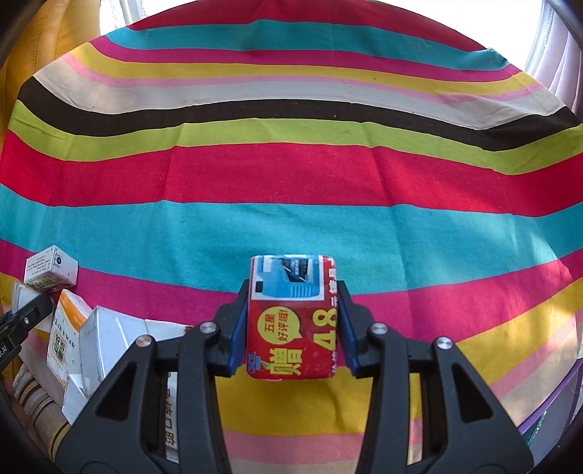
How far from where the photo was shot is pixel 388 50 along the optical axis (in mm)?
283

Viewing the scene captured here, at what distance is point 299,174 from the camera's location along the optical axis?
169 millimetres

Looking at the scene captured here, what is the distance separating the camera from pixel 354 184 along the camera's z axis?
0.17 m

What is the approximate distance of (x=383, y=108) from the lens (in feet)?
0.75

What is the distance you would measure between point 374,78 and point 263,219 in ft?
0.98

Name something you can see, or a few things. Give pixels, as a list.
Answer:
- small white box [51,269]
- tissue pack [65,339]

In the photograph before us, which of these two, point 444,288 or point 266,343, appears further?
point 444,288

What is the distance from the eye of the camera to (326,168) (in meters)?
0.17

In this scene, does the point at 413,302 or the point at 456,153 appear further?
the point at 456,153

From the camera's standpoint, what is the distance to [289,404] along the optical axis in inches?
3.65

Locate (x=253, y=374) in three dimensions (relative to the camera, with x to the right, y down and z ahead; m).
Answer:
(-0.018, 0.063, 0.080)

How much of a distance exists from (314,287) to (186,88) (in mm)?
319

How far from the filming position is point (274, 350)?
8.4cm

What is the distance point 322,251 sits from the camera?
13.8 cm

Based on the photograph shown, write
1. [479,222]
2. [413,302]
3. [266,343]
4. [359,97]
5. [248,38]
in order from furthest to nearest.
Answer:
1. [248,38]
2. [359,97]
3. [479,222]
4. [413,302]
5. [266,343]

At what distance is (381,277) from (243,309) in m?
0.09

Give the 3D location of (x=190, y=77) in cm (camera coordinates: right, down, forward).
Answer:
(-16.0, -22.9, 26.1)
